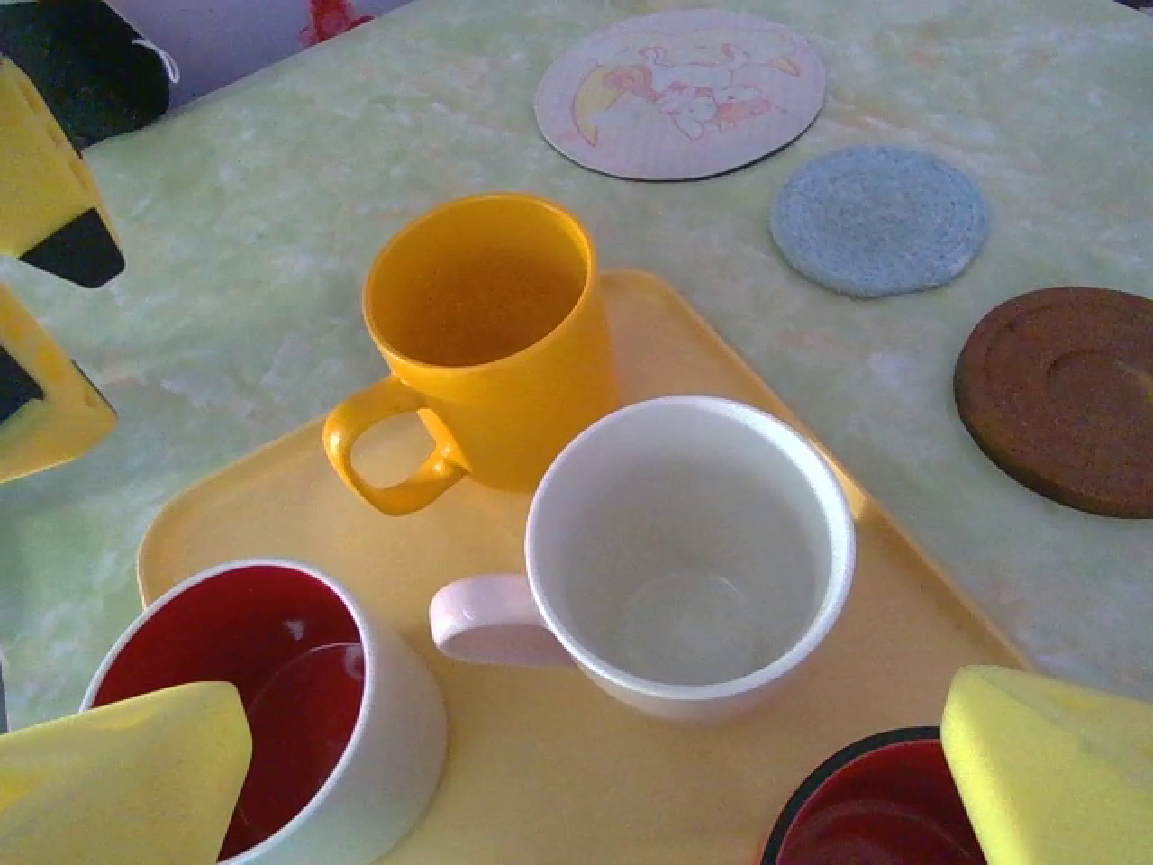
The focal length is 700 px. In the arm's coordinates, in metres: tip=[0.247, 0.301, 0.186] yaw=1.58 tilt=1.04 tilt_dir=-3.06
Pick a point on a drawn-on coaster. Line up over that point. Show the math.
Drawn-on coaster: pixel (690, 94)
Going straight down, the gripper lands at: (656, 827)
Error right in the picture: about 0.051 m
Error up in the picture: about 0.399 m
Picture right, in the arm's axes = (cos(yaw), sin(yaw)) = (cos(1.58), sin(1.58)) = (-0.009, 1.000)
Picture up, in the arm's axes = (-sin(yaw), cos(yaw)) = (-1.000, -0.009)
Move = error right * picture right + error up * picture up = 0.051 * (-0.009, 1.000) + 0.399 * (-1.000, -0.009) = (-0.399, 0.047) m
New position = tip + move = (0.247, 0.301) + (-0.399, 0.047) = (-0.152, 0.348) m
Distance to move = sqrt((-0.399)^2 + 0.047^2) = 0.402 m
Lined up before moving (within 0.02 m)? 0.402 >= 0.02, so no
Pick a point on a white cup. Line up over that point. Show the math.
White cup: pixel (690, 548)
Going straight down, the gripper lands at: (656, 827)
Error right in the picture: about 0.020 m
Error up in the picture: about 0.086 m
Picture right, in the arm's axes = (cos(yaw), sin(yaw)) = (cos(1.58), sin(1.58)) = (-0.009, 1.000)
Picture up, in the arm's axes = (-sin(yaw), cos(yaw)) = (-1.000, -0.009)
Move = error right * picture right + error up * picture up = 0.020 * (-0.009, 1.000) + 0.086 * (-1.000, -0.009) = (-0.086, 0.019) m
New position = tip + move = (0.247, 0.301) + (-0.086, 0.019) = (0.161, 0.320) m
Distance to move = sqrt((-0.086)^2 + 0.019^2) = 0.088 m
Lined up before moving (within 0.02 m)? 0.088 >= 0.02, so no
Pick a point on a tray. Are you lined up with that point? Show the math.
Tray: pixel (559, 775)
Going straight down, the gripper lands at: (656, 827)
Error right in the picture: about -0.033 m
Error up in the picture: about 0.016 m
Picture right, in the arm's axes = (cos(yaw), sin(yaw)) = (cos(1.58), sin(1.58)) = (-0.009, 1.000)
Picture up, in the arm's axes = (-sin(yaw), cos(yaw)) = (-1.000, -0.009)
Move = error right * picture right + error up * picture up = -0.033 * (-0.009, 1.000) + 0.016 * (-1.000, -0.009) = (-0.016, -0.033) m
New position = tip + move = (0.247, 0.301) + (-0.016, -0.033) = (0.231, 0.268) m
Distance to move = sqrt((-0.016)^2 + (-0.033)^2) = 0.037 m
Lined up (within 0.02 m)? 0.037 >= 0.02, so no
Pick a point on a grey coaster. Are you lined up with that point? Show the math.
Grey coaster: pixel (871, 220)
Going straight down, the gripper lands at: (656, 827)
Error right in the picture: about 0.128 m
Error up in the picture: about 0.267 m
Picture right, in the arm's axes = (cos(yaw), sin(yaw)) = (cos(1.58), sin(1.58)) = (-0.009, 1.000)
Picture up, in the arm's axes = (-sin(yaw), cos(yaw)) = (-1.000, -0.009)
Move = error right * picture right + error up * picture up = 0.128 * (-0.009, 1.000) + 0.267 * (-1.000, -0.009) = (-0.268, 0.126) m
New position = tip + move = (0.247, 0.301) + (-0.268, 0.126) = (-0.021, 0.427) m
Distance to move = sqrt((-0.268)^2 + 0.126^2) = 0.296 m
Lined up (within 0.02 m)? 0.296 >= 0.02, so no
